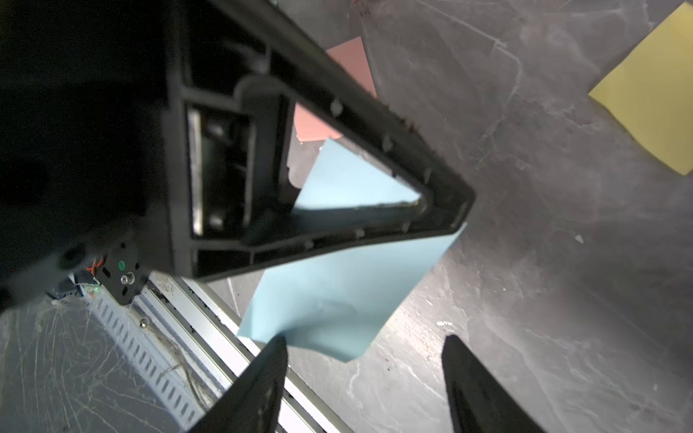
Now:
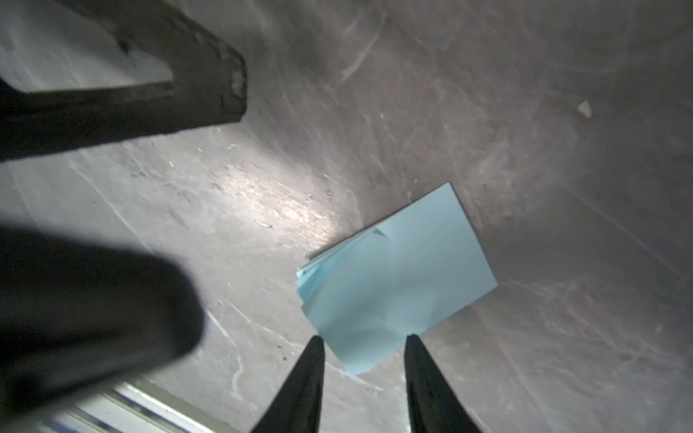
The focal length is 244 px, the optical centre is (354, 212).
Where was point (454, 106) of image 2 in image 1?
[505, 231]
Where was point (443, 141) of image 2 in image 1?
[499, 248]
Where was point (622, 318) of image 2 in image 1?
[627, 376]
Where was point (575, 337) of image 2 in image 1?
[595, 385]
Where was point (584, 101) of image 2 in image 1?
[579, 236]
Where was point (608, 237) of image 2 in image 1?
[607, 316]
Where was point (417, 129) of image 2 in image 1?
[485, 240]
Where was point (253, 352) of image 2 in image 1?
[369, 362]
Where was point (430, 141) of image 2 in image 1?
[492, 247]
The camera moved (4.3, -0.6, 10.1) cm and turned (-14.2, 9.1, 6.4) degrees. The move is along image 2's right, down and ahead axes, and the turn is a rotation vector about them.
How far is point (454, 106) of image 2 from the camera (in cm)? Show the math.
Match in image 1: (505, 231)
Lens distortion: small, but non-square pixels can throw off triangulation
Depth by eye ≈ 9.5 cm
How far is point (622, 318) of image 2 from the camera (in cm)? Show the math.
Match in image 1: (627, 376)
Lens distortion: small, but non-square pixels can throw off triangulation
Depth by eye ≈ 10.8 cm
